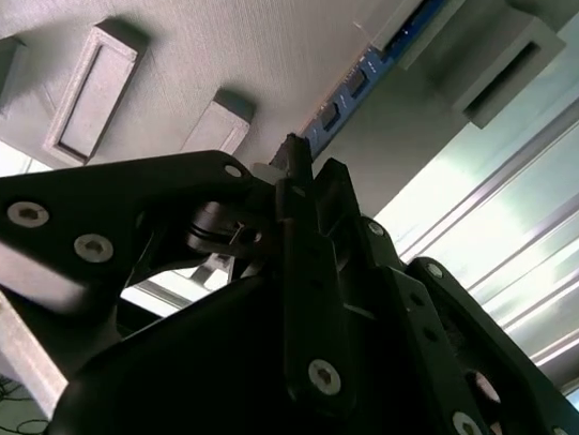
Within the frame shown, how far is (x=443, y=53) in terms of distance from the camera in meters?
0.154

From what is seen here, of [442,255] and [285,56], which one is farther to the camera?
[442,255]

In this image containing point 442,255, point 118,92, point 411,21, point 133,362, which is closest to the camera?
point 133,362

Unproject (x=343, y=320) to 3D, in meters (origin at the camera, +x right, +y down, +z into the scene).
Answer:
(0.010, 0.019, 0.079)

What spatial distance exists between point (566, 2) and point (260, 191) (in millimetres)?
128

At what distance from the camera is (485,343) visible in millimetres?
99

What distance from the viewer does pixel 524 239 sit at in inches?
8.34

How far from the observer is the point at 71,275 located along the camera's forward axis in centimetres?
6.5

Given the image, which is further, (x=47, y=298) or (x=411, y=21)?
(x=411, y=21)

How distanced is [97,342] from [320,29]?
12.7cm

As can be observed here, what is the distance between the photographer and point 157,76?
160 millimetres

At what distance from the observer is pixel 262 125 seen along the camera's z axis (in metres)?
0.172

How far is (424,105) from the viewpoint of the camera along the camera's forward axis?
16.7 cm

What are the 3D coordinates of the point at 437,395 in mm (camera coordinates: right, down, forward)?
(24, 29, 70)

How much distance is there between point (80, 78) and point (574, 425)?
0.561ft

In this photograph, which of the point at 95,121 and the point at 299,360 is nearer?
the point at 299,360

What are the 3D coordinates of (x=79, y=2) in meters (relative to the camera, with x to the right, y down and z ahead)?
(-0.075, -0.076, 0.145)

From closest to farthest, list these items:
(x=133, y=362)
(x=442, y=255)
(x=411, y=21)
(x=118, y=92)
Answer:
(x=133, y=362), (x=411, y=21), (x=118, y=92), (x=442, y=255)

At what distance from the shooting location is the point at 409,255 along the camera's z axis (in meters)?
0.219

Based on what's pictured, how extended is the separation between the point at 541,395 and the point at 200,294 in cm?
18.2

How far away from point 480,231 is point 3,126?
222 mm

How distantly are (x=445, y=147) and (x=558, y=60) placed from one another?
5.2 cm

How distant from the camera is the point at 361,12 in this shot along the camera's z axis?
0.146 metres
